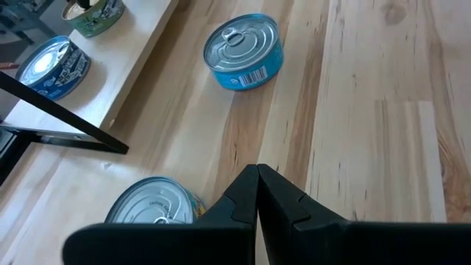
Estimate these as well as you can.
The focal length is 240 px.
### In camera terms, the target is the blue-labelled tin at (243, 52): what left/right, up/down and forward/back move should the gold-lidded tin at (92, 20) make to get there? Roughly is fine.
8 inches right; 3 inches down; 4 inches back.

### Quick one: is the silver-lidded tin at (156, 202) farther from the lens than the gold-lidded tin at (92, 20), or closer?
Closer.

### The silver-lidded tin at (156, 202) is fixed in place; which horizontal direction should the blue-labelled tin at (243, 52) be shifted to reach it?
Left.

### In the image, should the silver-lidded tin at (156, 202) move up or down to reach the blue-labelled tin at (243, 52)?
Up.

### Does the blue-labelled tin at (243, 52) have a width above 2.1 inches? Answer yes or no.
Yes.

